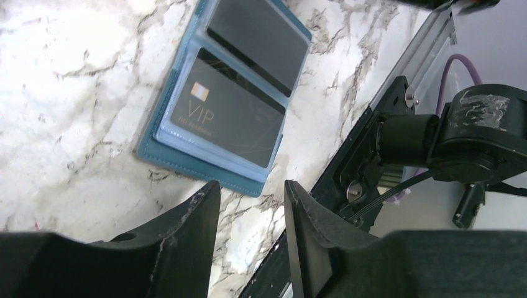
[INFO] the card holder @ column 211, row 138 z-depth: 7.1 in
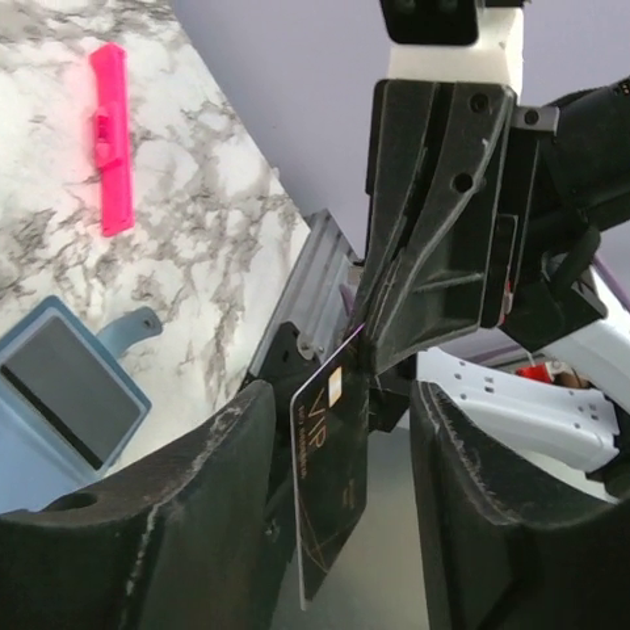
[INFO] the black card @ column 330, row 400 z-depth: 6.8 in
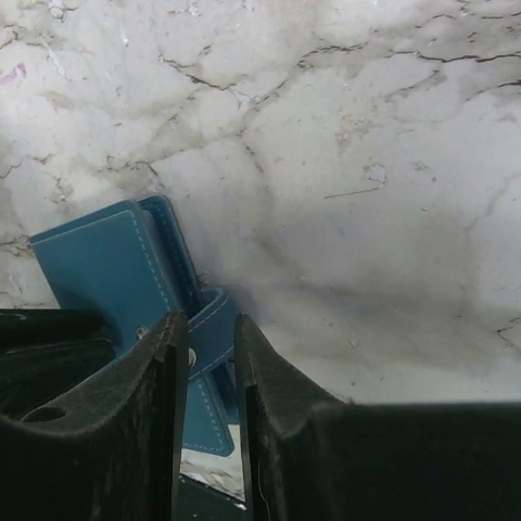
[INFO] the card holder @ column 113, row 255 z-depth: 7.1 in
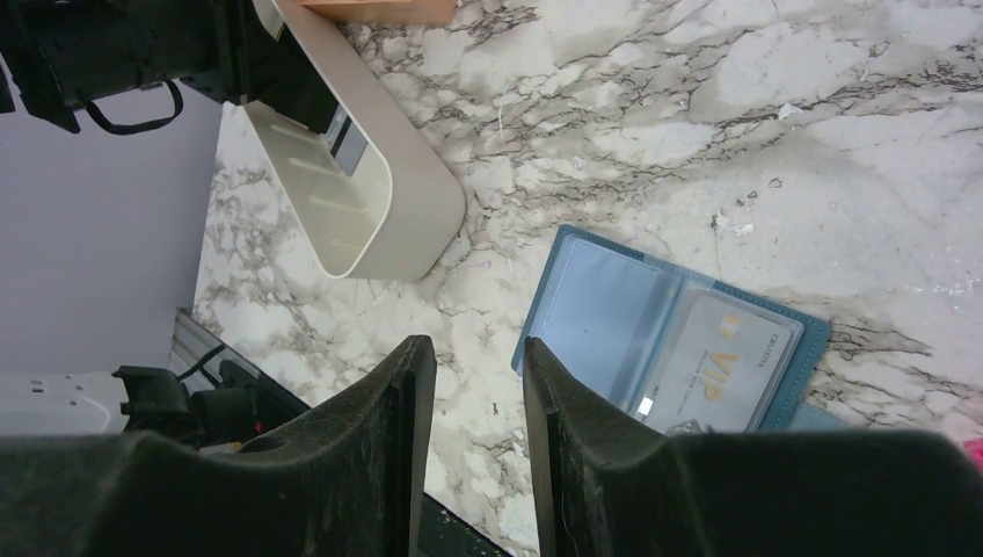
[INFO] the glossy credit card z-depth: 10.3 in
